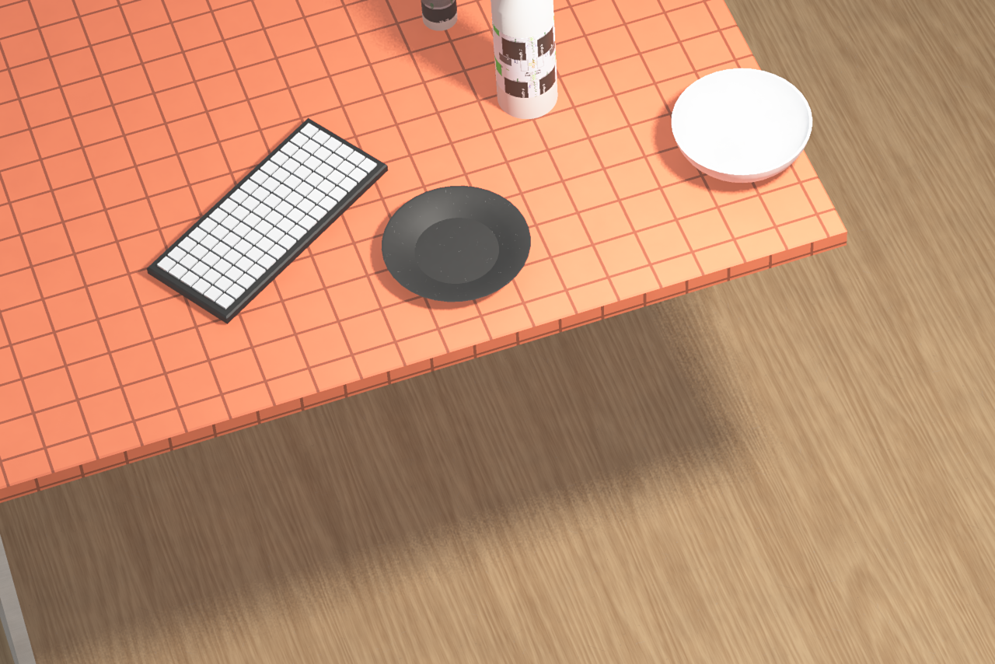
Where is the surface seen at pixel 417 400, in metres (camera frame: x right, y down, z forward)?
(-0.115, 0.097, 5.098)

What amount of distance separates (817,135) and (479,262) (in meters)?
1.181

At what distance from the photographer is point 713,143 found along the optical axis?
173.85 inches

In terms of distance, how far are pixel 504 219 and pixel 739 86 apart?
0.349 meters

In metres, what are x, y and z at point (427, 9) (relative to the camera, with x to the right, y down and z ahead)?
(-0.089, -0.410, 4.533)

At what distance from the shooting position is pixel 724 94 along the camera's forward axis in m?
4.434

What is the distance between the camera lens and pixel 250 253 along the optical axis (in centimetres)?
432.6

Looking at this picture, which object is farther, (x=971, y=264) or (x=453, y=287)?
(x=971, y=264)

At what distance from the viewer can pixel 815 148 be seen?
535.0 centimetres

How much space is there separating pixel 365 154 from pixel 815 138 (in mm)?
1144

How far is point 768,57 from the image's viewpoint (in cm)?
546.5

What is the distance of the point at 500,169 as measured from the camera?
441.2cm

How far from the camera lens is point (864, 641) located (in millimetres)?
4816

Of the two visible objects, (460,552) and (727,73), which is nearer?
(727,73)

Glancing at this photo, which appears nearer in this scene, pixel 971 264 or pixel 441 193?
pixel 441 193

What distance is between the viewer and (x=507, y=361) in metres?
5.132

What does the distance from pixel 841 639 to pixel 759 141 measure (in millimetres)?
780
